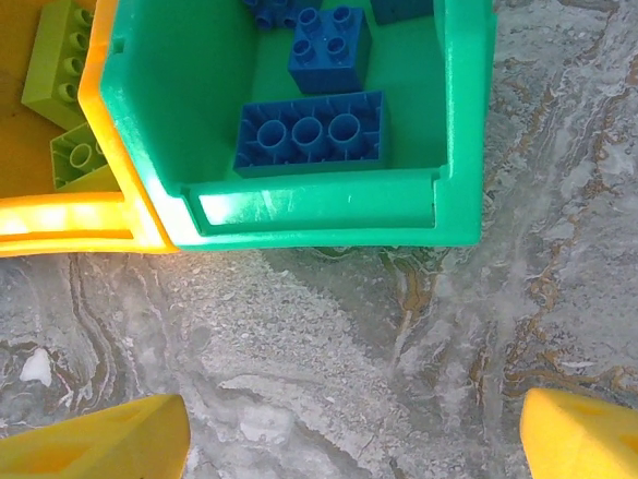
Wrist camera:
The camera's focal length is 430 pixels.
Input: Would shifting the yellow-green brick @ (61, 43) to the left, in the camera's view, reduce its clearance from the blue lego @ (328, 62)? Answer in JSON.
Output: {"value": "no"}
Input: Would a person facing the camera need to reach to their right to get the orange-yellow bin @ (41, 220)? Answer in JSON.
Output: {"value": "yes"}
Input: Should I tell a person facing the camera to turn to their right from the yellow-green brick @ (61, 43) to find the blue lego @ (328, 62)? Answer in JSON.
Output: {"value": "no"}
